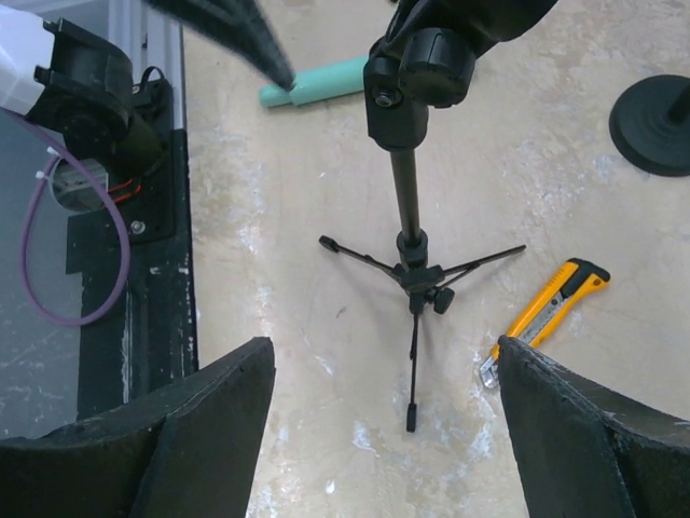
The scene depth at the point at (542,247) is 42.0 centimetres.
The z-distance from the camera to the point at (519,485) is 36.1 centimetres.
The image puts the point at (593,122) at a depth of 45.2 centimetres.
